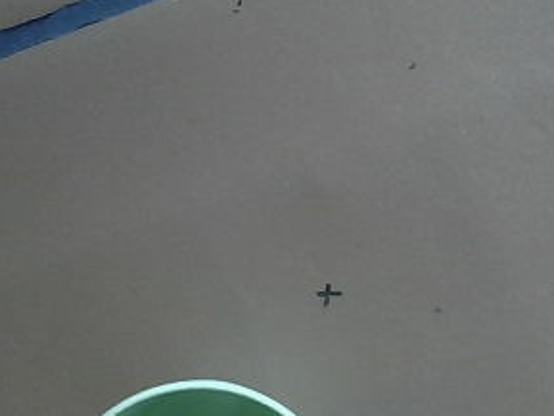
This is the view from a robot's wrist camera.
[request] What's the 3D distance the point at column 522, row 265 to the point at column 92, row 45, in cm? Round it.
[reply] Approximately 17 centimetres
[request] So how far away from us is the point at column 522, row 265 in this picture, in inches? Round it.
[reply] Approximately 12 inches
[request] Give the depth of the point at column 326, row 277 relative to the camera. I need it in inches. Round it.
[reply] Approximately 12 inches
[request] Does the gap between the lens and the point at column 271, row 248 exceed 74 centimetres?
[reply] No
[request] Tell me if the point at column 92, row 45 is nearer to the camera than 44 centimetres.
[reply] Yes
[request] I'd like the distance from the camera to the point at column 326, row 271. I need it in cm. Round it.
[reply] Approximately 31 centimetres
